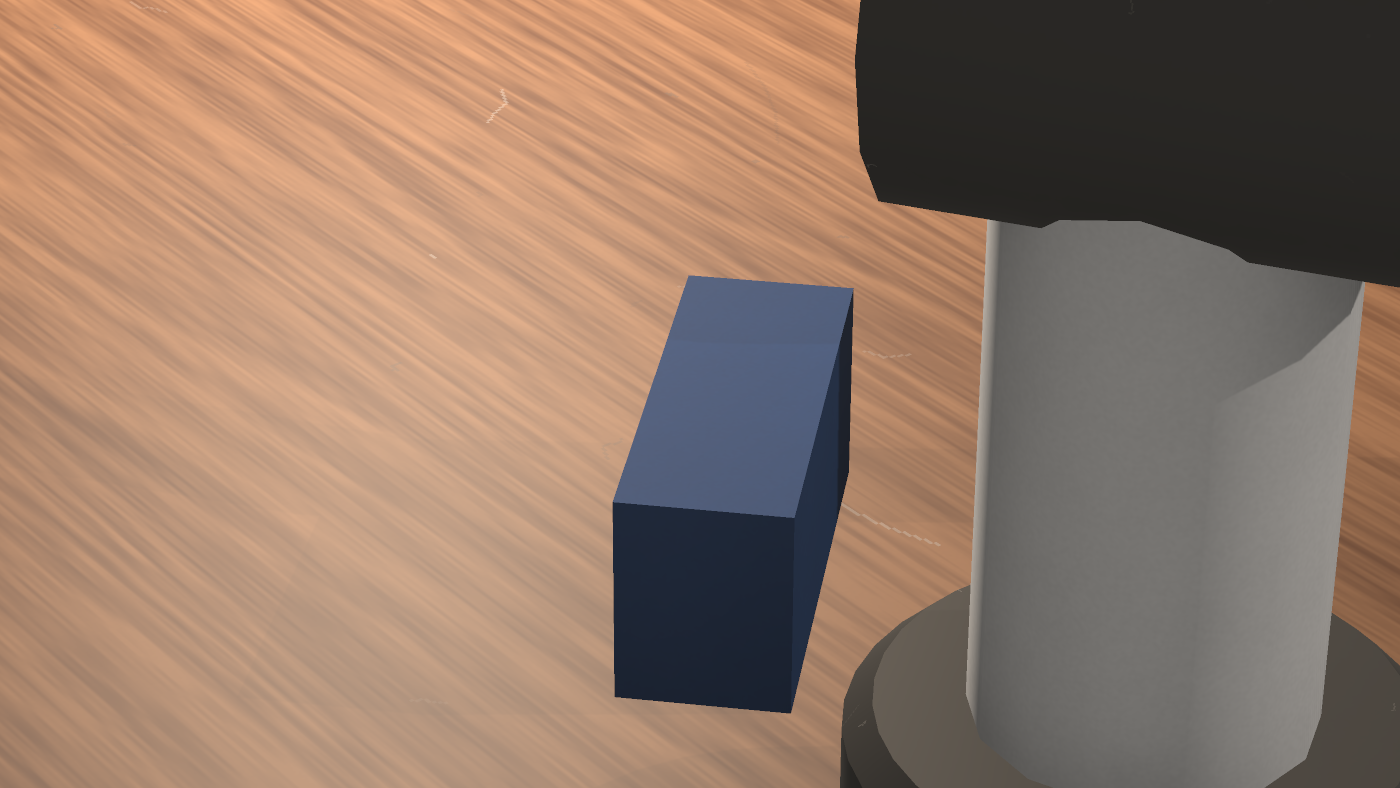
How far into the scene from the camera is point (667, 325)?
26.69 inches

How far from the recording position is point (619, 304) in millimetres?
684

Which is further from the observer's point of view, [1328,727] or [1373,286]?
[1373,286]

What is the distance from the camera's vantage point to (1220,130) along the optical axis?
0.44 meters

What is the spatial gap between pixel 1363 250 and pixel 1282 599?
59mm

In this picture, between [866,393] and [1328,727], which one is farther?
[866,393]

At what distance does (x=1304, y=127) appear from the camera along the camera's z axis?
0.44 meters

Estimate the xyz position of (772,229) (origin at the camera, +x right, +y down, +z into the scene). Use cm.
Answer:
(1.3, -3.0, 70.8)

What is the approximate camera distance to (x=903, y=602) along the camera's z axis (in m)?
0.60

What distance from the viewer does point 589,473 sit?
0.64 metres

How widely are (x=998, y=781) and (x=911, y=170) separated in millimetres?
88

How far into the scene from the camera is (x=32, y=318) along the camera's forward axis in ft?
2.23

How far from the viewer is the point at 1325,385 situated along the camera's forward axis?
0.48 m

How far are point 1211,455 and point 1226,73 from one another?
5.5 cm

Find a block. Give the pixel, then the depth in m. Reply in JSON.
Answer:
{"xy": [733, 495], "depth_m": 0.565}

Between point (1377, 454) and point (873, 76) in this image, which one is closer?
point (873, 76)

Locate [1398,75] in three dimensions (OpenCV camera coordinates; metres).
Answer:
(0.077, -0.035, 0.431)

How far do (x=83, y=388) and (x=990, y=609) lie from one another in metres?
0.21
